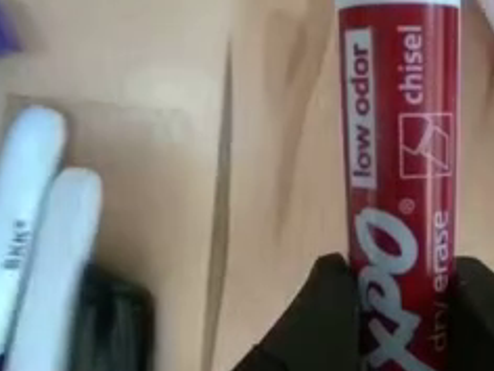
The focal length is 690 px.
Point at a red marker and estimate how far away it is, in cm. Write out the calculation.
Position in the image: (394, 122)
Opposite edges: (348, 220), (455, 220)
Size in the image = 455 - 348 = 107 px
Actual size ~ 1.5 cm
Depth = focal length * actual size / size in the image = 690 * 1.5 / 107 = 9.7 cm
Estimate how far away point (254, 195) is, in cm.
14.4
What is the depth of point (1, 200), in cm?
13.2
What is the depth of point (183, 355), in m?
0.148
